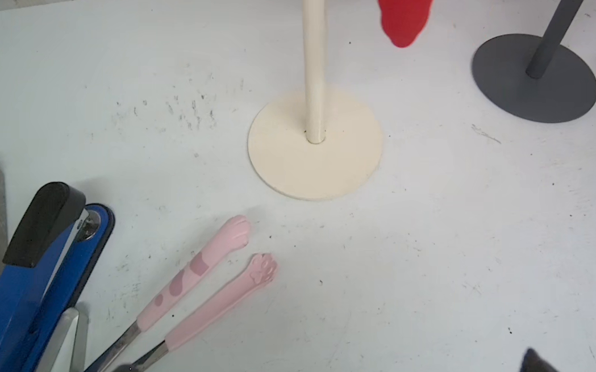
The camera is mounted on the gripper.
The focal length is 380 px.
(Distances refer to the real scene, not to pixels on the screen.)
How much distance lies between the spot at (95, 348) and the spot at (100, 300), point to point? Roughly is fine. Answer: 35 mm
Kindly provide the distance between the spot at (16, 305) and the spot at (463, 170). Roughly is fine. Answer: 376 mm
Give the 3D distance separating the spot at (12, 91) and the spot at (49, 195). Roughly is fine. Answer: 229 mm
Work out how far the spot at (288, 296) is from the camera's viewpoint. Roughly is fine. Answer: 318 mm
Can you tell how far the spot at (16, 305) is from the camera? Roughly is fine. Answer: 286 mm
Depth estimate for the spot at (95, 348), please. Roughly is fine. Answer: 311 mm
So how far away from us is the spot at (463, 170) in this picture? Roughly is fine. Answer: 365 mm
